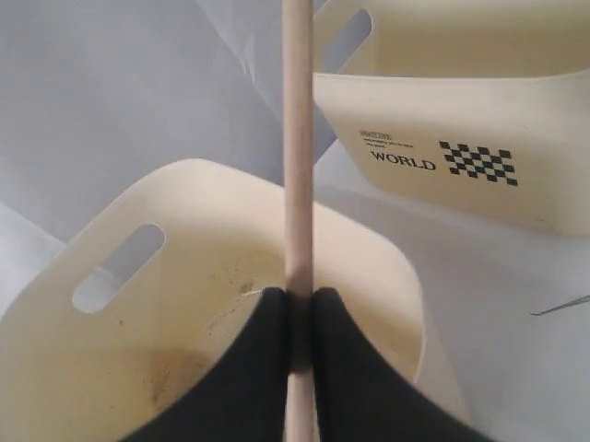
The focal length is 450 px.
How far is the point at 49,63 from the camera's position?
35.4cm

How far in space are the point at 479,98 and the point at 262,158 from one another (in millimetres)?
307

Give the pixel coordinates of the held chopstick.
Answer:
[297,138]

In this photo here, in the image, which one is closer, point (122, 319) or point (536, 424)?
point (536, 424)

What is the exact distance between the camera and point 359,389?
0.237ft

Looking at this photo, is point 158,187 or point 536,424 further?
point 158,187

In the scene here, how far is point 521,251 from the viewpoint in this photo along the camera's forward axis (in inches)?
12.92

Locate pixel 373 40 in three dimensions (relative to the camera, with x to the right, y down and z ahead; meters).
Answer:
(0.073, -0.145, 0.414)

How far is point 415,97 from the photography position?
10.54 inches

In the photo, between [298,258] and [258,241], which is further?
[258,241]

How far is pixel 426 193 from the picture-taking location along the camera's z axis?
362 millimetres

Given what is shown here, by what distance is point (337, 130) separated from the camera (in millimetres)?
355

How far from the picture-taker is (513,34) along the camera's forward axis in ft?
1.238

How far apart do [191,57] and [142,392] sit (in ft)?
0.965

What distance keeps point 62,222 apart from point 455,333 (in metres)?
0.325

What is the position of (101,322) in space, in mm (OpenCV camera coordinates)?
(-131, 84, 313)

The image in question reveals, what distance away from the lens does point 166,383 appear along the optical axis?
362 mm

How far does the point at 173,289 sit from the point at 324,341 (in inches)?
11.34
